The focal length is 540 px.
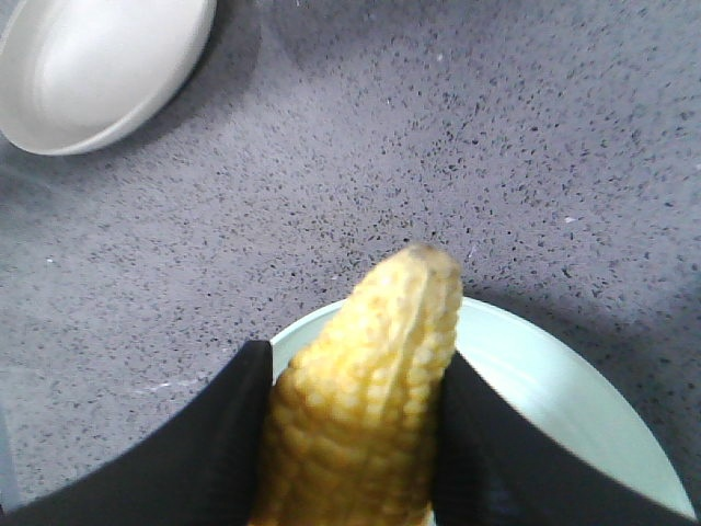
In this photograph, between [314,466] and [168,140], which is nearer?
[314,466]

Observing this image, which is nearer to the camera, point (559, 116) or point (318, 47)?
point (559, 116)

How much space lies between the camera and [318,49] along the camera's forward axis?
0.313 metres

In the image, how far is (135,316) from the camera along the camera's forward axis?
0.981ft

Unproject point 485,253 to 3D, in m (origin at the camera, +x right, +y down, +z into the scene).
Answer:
(0.059, 0.003, 0.233)

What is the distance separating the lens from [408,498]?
0.095m

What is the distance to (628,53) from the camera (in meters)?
0.239

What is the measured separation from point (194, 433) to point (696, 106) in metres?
0.231

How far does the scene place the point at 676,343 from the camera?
0.195m

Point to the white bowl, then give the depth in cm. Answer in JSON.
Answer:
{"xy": [99, 66], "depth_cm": 37.7}

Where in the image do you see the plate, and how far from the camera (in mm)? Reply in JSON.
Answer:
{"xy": [570, 406], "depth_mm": 186}

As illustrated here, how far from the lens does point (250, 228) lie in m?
0.289

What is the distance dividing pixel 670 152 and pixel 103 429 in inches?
11.58

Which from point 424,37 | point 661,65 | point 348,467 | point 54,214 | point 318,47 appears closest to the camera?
point 348,467

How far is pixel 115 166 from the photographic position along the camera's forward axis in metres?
0.347

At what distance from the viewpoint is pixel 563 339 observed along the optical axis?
8.29 inches

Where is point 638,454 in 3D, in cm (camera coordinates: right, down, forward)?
(9.0, 6.5, 17.1)

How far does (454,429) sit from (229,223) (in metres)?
0.224

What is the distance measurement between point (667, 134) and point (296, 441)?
20.3 cm
